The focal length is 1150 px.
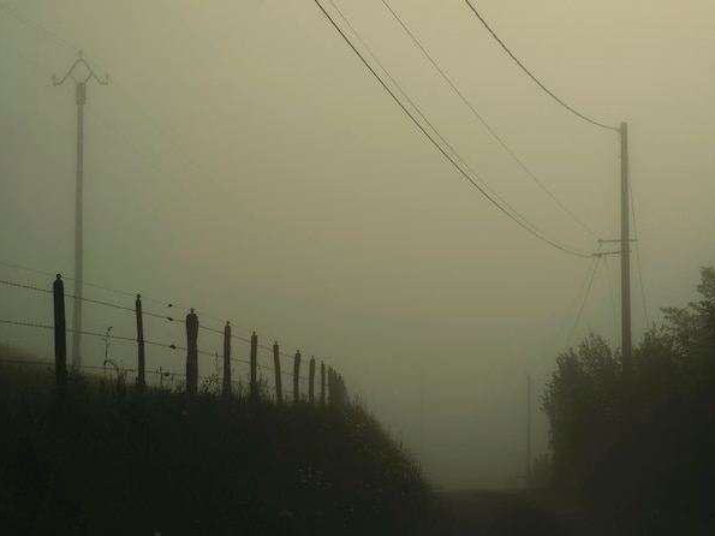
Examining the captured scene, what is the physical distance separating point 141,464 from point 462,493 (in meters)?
31.3

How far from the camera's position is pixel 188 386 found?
15.8 metres

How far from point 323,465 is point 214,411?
10.6 ft

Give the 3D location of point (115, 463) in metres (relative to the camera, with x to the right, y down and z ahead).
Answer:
(-2.15, 1.74, 10.26)

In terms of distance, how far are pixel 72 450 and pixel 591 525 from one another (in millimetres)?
13122

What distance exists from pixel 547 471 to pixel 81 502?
63.4m

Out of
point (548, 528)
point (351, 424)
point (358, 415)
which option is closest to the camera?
point (548, 528)

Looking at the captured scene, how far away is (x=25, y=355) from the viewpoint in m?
34.8

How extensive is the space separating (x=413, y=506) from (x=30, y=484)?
1287 centimetres

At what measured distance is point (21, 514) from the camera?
319 inches

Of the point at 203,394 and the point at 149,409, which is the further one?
the point at 203,394

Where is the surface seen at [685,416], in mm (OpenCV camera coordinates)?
(7761, 3511, 27286)

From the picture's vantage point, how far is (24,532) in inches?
314

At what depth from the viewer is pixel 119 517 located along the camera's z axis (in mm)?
9144

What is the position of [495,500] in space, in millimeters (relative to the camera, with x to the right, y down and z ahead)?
(3871, 6513, 32291)

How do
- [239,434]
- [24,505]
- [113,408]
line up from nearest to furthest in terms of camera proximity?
[24,505]
[113,408]
[239,434]

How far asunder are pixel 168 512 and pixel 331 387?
2454cm

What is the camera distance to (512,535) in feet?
59.1

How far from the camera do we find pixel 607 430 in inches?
1438

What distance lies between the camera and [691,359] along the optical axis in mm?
30773

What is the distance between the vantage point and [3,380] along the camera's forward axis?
37.9ft

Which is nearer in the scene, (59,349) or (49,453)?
(49,453)

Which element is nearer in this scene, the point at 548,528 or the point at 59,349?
the point at 59,349
